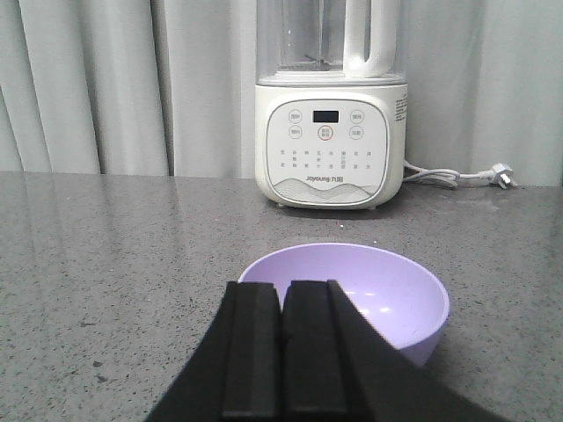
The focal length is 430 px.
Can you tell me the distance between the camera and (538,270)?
417 millimetres

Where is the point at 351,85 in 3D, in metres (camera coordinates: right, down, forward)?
(0.082, -0.130, 0.509)

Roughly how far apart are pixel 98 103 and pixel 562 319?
2.445ft

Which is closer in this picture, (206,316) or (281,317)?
(281,317)

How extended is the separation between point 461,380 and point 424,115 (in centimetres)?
47.9

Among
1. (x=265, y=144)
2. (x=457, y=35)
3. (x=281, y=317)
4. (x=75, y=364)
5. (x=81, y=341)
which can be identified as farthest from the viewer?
(x=457, y=35)

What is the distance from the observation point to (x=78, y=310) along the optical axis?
369mm

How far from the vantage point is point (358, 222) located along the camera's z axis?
1.770 feet

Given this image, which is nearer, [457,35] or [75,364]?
[75,364]

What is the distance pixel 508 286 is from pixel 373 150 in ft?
0.675

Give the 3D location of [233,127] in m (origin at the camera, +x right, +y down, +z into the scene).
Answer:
(-0.080, -0.118, 0.742)

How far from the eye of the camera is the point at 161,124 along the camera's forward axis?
75.7cm

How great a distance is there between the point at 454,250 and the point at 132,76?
566mm

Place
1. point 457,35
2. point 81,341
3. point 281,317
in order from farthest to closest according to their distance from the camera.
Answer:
point 457,35 > point 81,341 > point 281,317

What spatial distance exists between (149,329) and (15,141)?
2.092ft

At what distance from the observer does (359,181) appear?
527 mm

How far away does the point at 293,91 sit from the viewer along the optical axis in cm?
51.7

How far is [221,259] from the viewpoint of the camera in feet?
1.485

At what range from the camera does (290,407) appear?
0.070 metres

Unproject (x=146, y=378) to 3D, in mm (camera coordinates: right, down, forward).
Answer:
(-88, 119, 288)

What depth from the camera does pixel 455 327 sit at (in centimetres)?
33.2

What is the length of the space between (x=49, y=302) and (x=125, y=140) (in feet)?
1.481

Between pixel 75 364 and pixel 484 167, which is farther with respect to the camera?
pixel 484 167
